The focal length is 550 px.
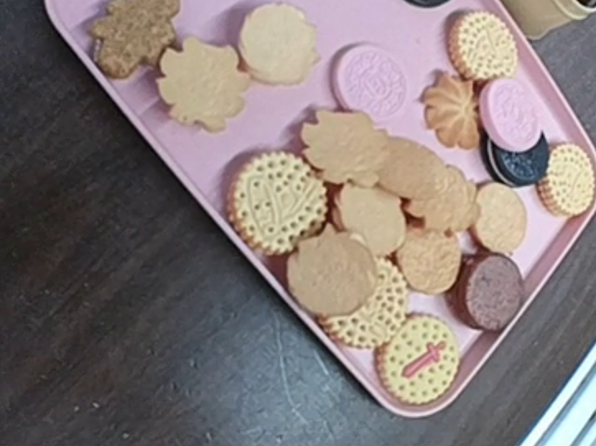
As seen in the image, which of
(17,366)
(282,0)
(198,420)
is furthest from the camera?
(282,0)

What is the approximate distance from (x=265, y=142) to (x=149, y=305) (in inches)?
3.74

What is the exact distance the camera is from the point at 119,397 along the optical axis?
239 millimetres

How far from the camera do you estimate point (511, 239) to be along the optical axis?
305 mm

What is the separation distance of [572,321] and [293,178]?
8.54 inches

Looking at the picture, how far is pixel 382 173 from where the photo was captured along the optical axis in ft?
0.885

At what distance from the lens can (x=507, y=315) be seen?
11.43 inches

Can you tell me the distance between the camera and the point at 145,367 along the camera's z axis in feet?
0.802

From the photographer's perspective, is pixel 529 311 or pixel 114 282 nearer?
pixel 114 282

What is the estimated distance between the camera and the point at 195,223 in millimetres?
257

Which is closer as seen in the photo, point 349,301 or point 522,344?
point 349,301

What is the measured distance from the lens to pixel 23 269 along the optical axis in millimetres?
229

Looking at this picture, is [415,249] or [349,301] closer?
[349,301]

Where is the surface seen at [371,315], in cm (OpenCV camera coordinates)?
(3.6, 4.5, 26.9)

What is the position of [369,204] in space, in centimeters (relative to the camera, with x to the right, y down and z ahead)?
(3.4, -0.9, 26.3)

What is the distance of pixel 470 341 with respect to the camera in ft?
0.977

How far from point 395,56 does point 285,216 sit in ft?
0.364

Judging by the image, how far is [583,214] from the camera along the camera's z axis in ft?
1.072

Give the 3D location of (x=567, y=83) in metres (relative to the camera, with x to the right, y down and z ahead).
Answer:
(0.185, -0.098, 0.345)

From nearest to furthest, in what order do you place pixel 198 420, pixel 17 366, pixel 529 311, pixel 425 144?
1. pixel 17 366
2. pixel 198 420
3. pixel 425 144
4. pixel 529 311

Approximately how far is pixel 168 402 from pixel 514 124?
23.9 centimetres

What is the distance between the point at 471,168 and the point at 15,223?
24.2 centimetres

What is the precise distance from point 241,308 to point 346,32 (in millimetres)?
154
